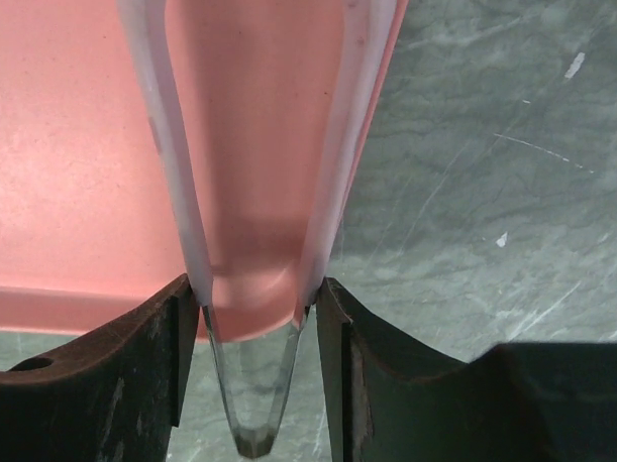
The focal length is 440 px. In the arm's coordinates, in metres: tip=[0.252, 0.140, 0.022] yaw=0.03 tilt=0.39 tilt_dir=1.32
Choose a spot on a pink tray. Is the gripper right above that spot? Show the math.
Pink tray: at (7, 227)
Spot straight below the gripper: (256, 263)
Offset right in the image ≈ -0.080 m
Offset up in the image ≈ 0.021 m
Image right, in the arm's axes = (cos(yaw), sin(yaw)) = (cos(0.03), sin(0.03)) = (1.000, 0.030)
Image up, in the arm's axes = (-sin(yaw), cos(yaw)) = (-0.030, 1.000)
Move = offset right × image right + offset up × image up = -0.080 × (1.000, 0.030) + 0.021 × (-0.030, 1.000) = (-0.081, 0.019) m
Target = tip + move = (0.252, 0.140) + (-0.081, 0.019) = (0.171, 0.159) m
Distance to move = √((-0.081)² + 0.019²) = 0.083 m
Lined up (within 0.02 m)? 0.083 ≥ 0.02, so no
